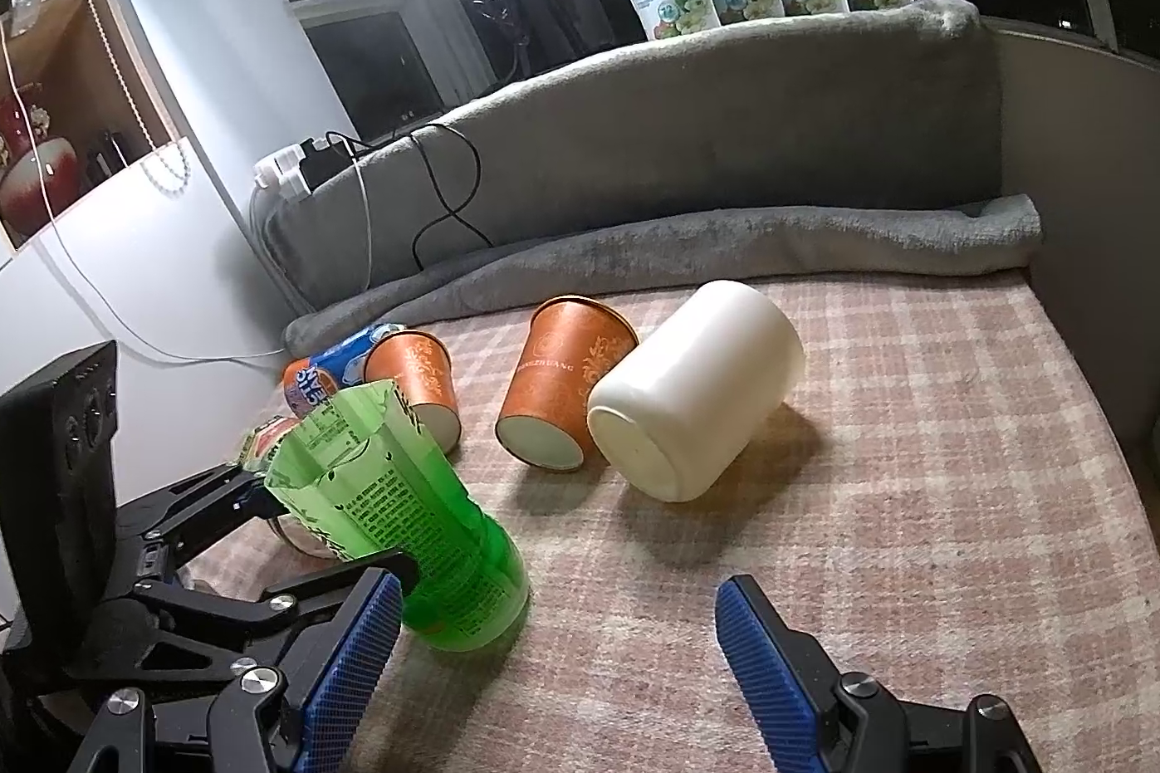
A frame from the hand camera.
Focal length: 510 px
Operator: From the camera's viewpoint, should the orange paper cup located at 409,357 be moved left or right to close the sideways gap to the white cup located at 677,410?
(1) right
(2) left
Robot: 1
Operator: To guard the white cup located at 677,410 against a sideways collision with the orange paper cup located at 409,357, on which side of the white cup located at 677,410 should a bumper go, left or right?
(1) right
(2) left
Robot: 2
